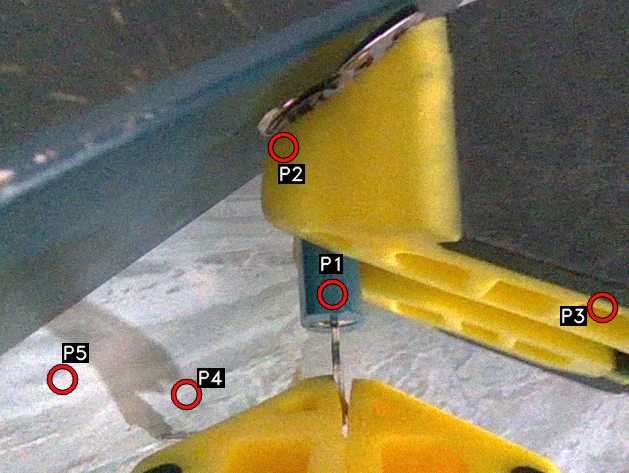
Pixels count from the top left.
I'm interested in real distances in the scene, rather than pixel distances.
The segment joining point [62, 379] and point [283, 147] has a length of 2 inches.
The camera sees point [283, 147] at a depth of 4 inches.
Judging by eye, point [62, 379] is 4 inches from the camera.
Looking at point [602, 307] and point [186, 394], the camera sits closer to point [602, 307].
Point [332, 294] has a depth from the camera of 4 inches.
